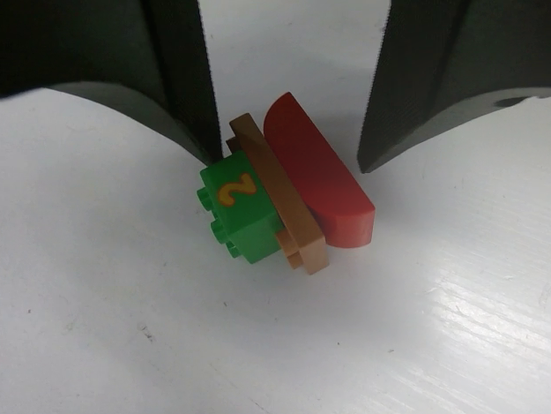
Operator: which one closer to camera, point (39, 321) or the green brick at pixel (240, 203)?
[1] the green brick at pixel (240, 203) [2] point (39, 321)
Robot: 1
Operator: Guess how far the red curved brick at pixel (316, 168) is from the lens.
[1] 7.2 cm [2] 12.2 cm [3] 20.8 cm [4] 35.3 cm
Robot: 2
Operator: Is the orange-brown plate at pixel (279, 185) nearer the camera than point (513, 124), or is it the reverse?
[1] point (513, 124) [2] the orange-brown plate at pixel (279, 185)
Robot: 2
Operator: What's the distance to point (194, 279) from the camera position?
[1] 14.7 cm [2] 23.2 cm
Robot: 1
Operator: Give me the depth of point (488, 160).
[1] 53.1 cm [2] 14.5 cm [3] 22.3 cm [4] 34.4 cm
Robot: 2
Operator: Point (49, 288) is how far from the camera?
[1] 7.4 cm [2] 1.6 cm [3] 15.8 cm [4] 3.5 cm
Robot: 3
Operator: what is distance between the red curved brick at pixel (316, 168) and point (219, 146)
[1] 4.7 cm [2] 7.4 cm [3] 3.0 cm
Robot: 1
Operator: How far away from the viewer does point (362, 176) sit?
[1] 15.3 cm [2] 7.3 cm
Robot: 1
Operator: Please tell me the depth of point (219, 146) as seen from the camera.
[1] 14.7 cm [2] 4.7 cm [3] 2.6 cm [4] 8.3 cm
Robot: 1
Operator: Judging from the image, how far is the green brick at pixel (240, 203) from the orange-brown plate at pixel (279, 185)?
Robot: 1.5 cm
